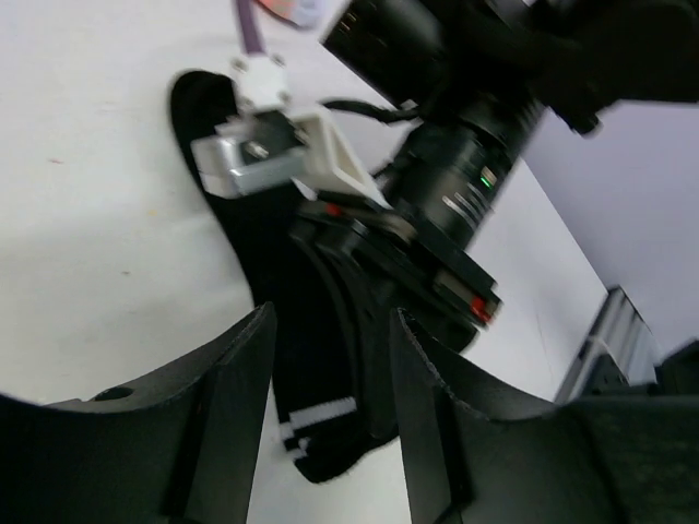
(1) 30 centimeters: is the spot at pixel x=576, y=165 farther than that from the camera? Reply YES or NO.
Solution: YES
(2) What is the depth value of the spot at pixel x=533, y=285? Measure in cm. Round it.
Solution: 52 centimeters
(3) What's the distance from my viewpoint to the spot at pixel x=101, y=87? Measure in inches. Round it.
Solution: 11 inches
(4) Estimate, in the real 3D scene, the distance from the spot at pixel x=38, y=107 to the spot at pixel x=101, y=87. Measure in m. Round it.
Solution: 0.04 meters
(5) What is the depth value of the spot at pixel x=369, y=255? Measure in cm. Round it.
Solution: 18 centimeters
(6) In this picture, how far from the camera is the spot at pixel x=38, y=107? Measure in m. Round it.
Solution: 0.25 meters
